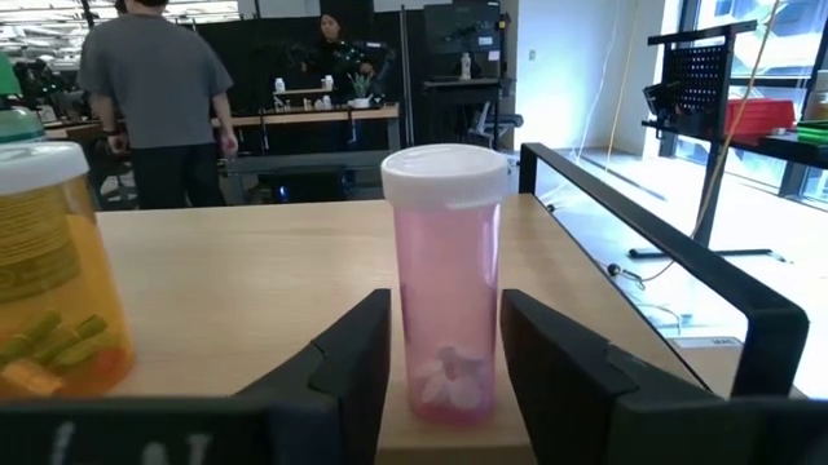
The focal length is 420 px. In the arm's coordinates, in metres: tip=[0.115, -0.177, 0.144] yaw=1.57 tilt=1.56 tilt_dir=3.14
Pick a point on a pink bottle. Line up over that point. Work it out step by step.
Pink bottle: pixel (444, 180)
Going straight down, the gripper lands at: (452, 302)
Gap right in the image ≈ 0.000 m
Gap up in the image ≈ -0.011 m, ignoring height (the point only appears above the landing spot because of the viewpoint)
Image right, in the arm's axes = (cos(yaw), sin(yaw)) = (cos(1.57), sin(1.57)) = (0.001, 1.000)
Image up, in the arm's axes = (-sin(yaw), cos(yaw)) = (-1.000, 0.001)
Move = gap right * image right + gap up * image up = 0.000 * (0.001, 1.000) + (-0.011) * (-1.000, 0.001) = (0.011, 0.000) m
Target = tip + move = (0.115, -0.177) + (0.011, 0.000) = (0.126, -0.177) m
Length of the move = sqrt(0.011^2 + 0.000^2) = 0.011 m
Lined up to begin with (within 0.02 m)? 0.011 < 0.02, so yes
